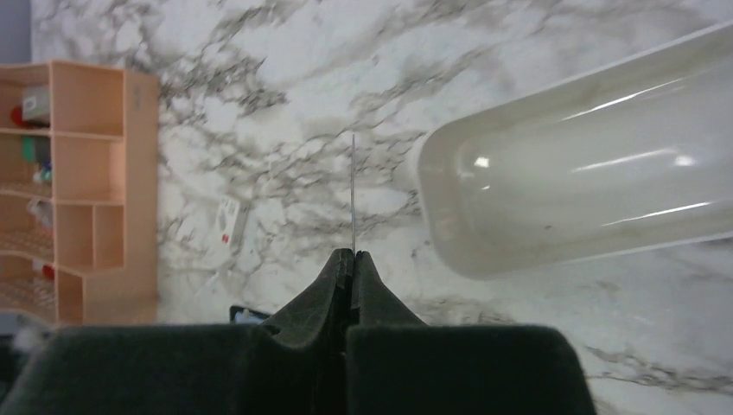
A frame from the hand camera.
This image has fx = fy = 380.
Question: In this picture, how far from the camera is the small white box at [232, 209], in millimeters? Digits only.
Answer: 409

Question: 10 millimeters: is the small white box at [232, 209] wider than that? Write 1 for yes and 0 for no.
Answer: 1

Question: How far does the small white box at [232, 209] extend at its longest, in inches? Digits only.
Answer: 2.2

